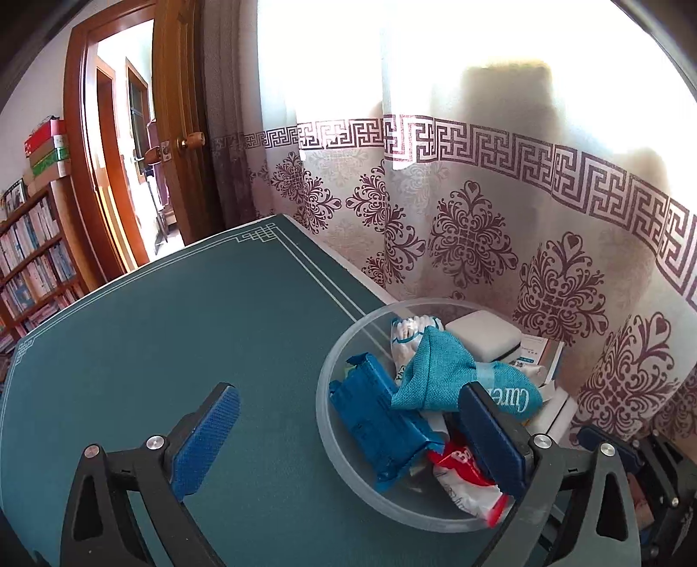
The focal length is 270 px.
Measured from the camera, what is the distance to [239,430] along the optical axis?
8.13 inches

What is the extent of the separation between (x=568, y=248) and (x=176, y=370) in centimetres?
40.8

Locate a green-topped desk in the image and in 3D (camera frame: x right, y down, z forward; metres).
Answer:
(174, 327), at (-0.233, 0.027, 0.301)

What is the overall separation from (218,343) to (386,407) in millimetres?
215

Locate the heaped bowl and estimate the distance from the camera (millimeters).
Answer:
(325, 406), 191 millimeters

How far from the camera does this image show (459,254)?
33.1 cm

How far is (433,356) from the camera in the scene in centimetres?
15.6

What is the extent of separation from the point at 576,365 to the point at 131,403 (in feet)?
1.65

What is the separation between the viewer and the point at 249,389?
0.24m

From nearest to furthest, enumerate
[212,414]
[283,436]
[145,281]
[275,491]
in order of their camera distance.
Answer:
[212,414], [275,491], [283,436], [145,281]

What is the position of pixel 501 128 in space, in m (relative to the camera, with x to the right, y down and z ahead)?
(0.155, -0.183, 0.198)

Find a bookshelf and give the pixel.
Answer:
(31, 257)

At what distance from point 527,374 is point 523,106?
247 millimetres

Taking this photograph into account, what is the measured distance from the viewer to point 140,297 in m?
0.35

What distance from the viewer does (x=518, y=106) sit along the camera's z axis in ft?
0.55

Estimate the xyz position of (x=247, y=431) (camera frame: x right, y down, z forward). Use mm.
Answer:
(-90, 109, 206)

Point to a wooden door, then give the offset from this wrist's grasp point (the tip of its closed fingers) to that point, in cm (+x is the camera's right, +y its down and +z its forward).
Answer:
(183, 131), offset (-49.6, -55.7, 42.6)

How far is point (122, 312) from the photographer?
1.067 ft

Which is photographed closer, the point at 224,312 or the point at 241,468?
the point at 241,468

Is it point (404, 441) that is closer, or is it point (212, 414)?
point (212, 414)

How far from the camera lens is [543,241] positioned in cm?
19.9
